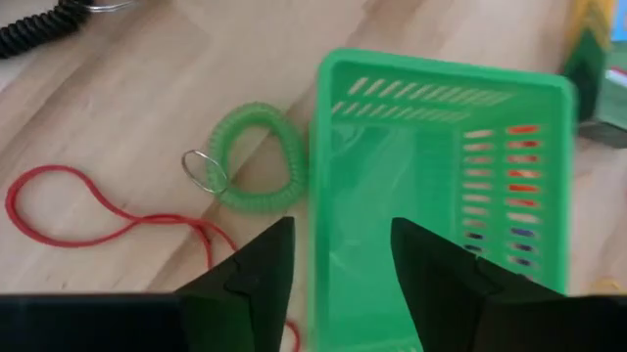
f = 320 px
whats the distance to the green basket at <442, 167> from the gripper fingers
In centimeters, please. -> 10
